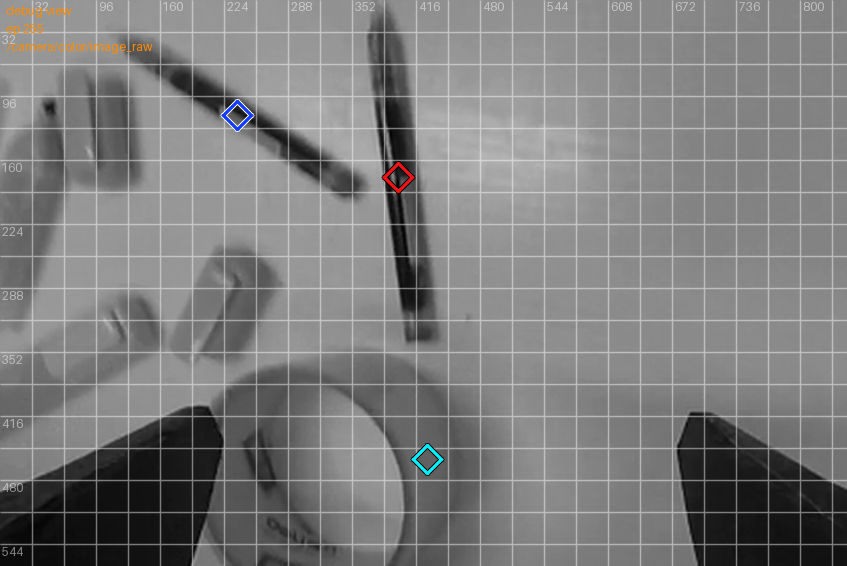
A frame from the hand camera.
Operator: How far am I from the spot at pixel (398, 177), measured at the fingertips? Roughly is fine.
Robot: 155 mm
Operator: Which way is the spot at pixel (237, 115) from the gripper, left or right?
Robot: left
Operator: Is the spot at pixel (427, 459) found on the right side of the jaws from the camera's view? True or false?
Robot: false
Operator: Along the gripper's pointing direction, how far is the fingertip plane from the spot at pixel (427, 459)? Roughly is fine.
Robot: 60 mm
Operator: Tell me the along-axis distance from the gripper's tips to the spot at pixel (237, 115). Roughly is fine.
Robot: 173 mm
